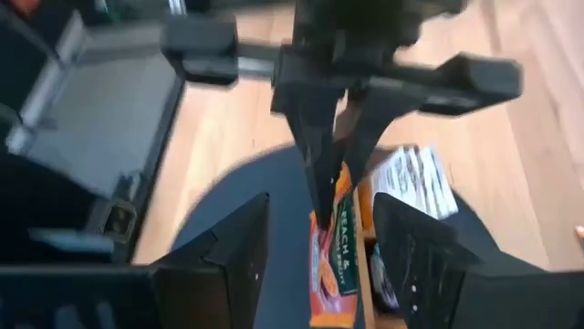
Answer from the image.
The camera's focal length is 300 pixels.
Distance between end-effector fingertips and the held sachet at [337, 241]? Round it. Estimated at 6 centimetres.
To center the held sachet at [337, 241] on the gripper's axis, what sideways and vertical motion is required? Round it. Shift 1 centimetre right and 4 centimetres down.
